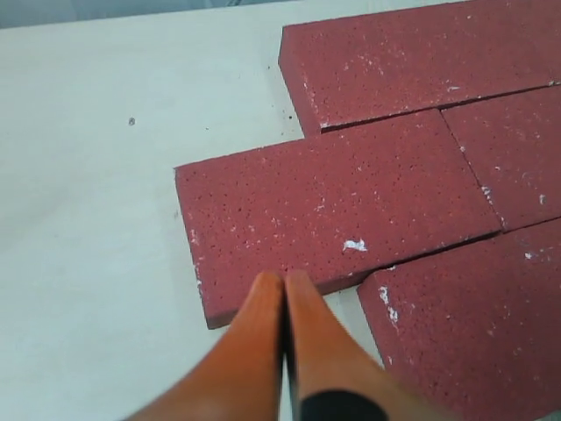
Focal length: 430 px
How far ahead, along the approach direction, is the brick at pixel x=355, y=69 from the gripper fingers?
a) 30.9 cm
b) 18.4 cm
a
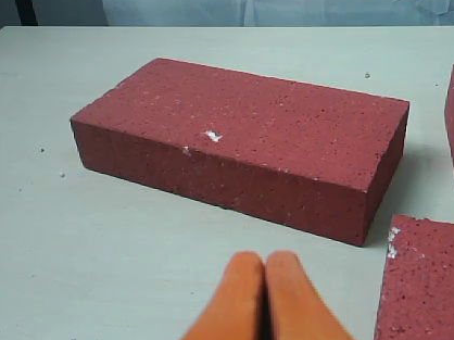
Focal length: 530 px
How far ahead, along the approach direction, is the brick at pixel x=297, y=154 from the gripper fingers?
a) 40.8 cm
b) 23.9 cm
b
